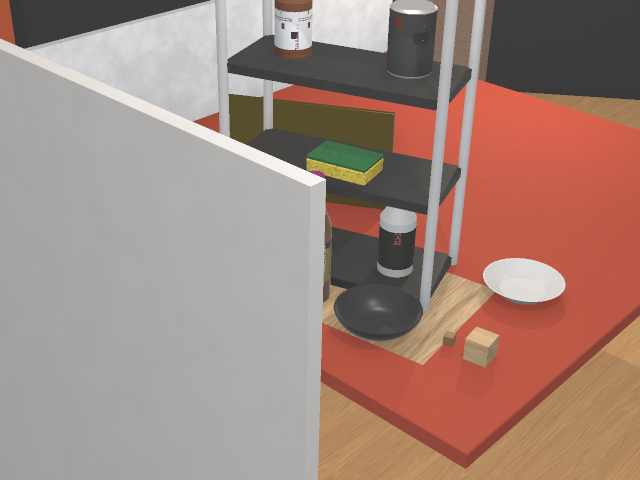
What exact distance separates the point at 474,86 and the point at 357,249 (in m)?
0.375

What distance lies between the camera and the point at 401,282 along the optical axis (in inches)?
65.11

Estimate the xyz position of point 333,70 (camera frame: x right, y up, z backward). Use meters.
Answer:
(0.022, 0.273, -1.530)

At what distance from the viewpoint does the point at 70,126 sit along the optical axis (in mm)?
1054

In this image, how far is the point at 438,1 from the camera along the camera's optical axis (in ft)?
13.238

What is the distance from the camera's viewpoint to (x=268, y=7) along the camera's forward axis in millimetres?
1651

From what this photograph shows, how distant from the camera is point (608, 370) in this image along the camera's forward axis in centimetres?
255.1

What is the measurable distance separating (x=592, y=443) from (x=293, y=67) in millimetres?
1294

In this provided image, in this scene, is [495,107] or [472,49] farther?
[495,107]

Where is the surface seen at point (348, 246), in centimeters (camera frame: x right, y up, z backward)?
(5.3, -1.2, -175.6)

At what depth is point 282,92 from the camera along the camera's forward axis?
8.068 ft

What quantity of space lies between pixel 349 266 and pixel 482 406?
403mm

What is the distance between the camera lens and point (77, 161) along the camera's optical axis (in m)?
1.071

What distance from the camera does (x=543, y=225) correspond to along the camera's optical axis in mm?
1876

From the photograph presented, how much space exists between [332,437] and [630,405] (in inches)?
30.54

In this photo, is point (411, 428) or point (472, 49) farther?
point (472, 49)

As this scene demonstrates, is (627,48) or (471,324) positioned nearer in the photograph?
(471,324)
